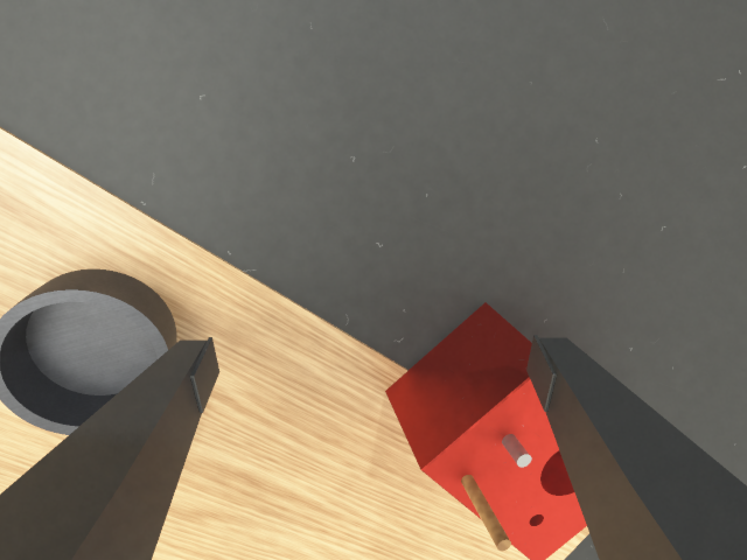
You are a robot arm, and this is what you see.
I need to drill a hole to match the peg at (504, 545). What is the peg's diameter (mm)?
~4 millimetres
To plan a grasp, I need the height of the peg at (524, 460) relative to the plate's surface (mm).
~9 millimetres
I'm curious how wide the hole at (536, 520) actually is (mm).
~6 millimetres
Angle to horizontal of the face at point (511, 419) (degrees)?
~0°
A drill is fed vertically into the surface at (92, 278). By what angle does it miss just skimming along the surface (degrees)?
~3°
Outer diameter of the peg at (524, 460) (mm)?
~5 millimetres
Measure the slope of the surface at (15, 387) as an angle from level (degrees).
~88°
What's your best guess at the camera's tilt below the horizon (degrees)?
~65°
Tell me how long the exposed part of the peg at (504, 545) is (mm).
~25 millimetres
